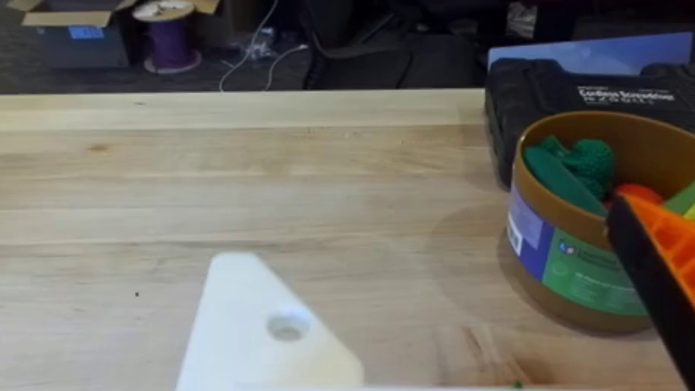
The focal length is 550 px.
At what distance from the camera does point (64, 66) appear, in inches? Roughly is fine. ~119 inches.
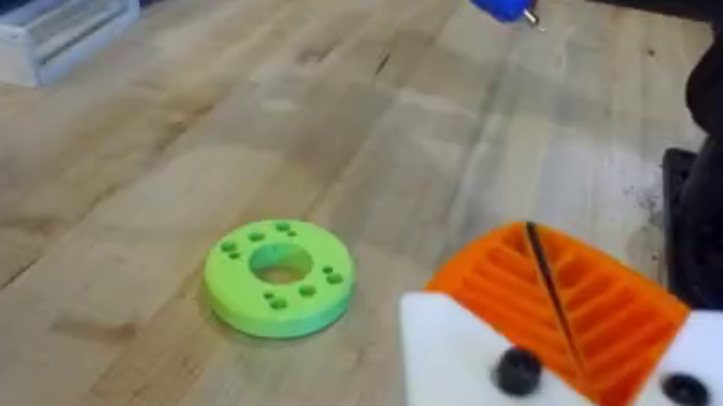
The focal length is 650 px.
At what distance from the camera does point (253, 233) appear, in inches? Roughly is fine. ~16 inches.
